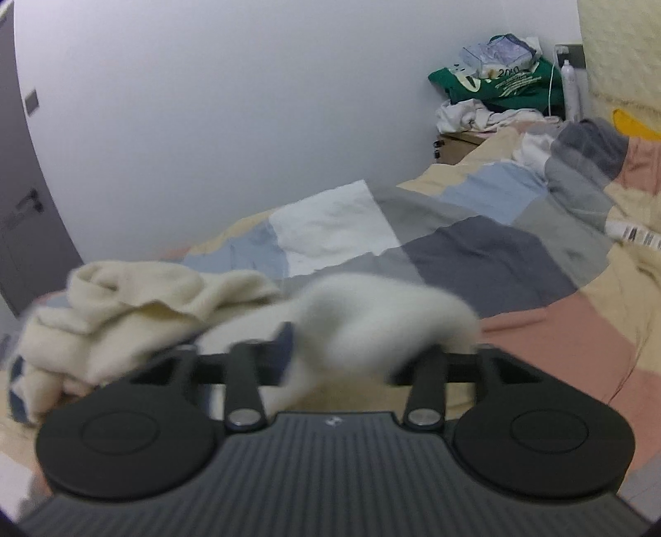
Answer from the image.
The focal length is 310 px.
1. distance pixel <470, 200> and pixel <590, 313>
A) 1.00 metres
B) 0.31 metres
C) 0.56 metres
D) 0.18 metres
B)
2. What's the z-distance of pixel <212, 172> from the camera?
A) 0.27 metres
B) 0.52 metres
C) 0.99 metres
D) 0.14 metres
C)
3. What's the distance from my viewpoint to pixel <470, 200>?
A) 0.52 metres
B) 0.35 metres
A)
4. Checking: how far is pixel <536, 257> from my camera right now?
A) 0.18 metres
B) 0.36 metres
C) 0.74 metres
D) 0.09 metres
B)
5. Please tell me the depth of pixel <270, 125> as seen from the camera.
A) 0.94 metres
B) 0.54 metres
A)
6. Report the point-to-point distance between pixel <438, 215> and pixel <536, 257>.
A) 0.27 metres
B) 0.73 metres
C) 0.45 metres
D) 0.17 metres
D)
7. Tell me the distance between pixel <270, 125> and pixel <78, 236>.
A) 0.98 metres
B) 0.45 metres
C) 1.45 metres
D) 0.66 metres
A)
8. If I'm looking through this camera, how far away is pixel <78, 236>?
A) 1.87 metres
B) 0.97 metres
B)
